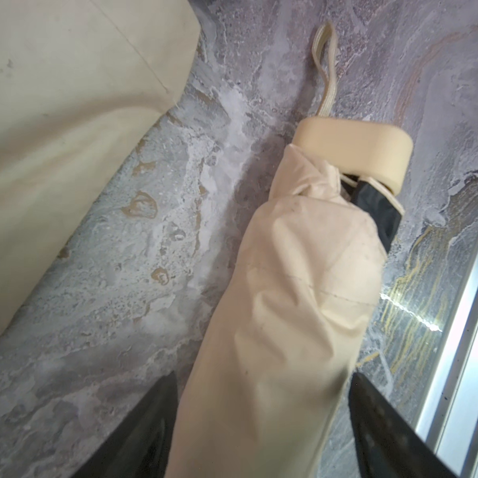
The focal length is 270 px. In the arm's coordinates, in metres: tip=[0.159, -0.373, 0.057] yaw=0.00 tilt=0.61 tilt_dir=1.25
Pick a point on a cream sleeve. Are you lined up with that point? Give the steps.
Cream sleeve: at (255, 352)
Spot straight below the gripper: (263, 386)
Gap right in the image ≈ -0.002 m
Gap up in the image ≈ 0.011 m
Image right, in the arm's axes = (cos(yaw), sin(yaw)) = (cos(0.00), sin(0.00)) = (1.000, 0.000)
Image up, in the arm's axes = (-sin(yaw), cos(yaw)) = (0.000, 1.000)
Move = gap right × image right + gap up × image up = -0.002 × (1.000, 0.000) + 0.011 × (0.000, 1.000) = (-0.002, 0.011) m
New position = tip + move = (0.159, -0.373) + (-0.002, 0.011) = (0.157, -0.362) m
Distance to move = √((-0.002)² + 0.011²) = 0.011 m
Lined up (within 0.02 m)? 0.011 < 0.02, so yes
